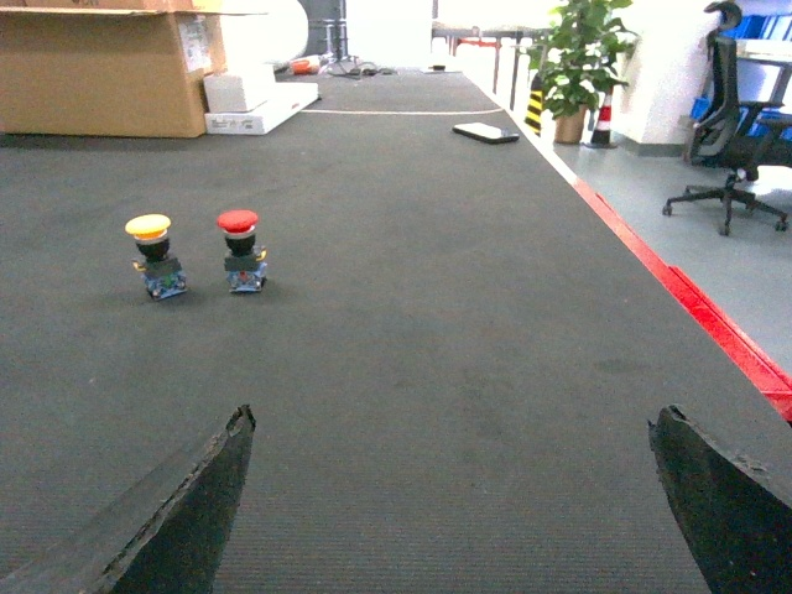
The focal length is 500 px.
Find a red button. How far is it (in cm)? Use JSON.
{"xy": [235, 222], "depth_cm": 47.4}
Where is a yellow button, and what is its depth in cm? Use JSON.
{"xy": [150, 225], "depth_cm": 46.2}
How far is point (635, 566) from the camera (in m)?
0.271
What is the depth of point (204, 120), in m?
1.143
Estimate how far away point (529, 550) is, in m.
0.276
